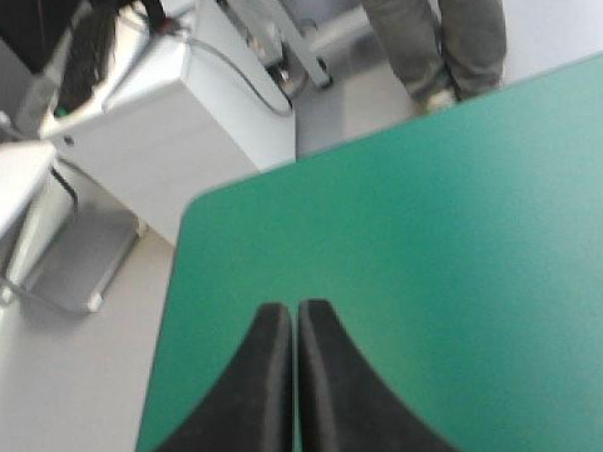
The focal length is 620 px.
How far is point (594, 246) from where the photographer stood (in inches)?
17.57

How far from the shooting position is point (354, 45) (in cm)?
204.7

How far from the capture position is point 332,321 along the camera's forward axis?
0.105 metres

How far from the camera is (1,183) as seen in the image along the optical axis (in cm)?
178.4

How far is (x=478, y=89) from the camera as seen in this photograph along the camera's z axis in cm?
159.3

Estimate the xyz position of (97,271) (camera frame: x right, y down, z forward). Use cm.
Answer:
(-68.4, 15.0, 208.1)

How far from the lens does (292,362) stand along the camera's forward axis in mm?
102

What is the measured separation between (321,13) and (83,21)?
2.455ft

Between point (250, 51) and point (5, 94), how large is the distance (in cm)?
145.5

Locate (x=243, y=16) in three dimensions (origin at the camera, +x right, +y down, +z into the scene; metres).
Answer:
(-0.166, -0.604, 1.749)

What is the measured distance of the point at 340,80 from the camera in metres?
1.972

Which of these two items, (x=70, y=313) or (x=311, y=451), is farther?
(x=70, y=313)

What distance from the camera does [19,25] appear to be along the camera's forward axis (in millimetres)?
1472

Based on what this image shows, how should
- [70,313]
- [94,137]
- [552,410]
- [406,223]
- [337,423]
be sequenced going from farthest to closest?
1. [70,313]
2. [94,137]
3. [406,223]
4. [552,410]
5. [337,423]

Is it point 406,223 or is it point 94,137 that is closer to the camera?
point 406,223

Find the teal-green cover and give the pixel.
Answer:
(493,242)

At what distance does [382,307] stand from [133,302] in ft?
5.117

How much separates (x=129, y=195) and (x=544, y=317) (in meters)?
1.365
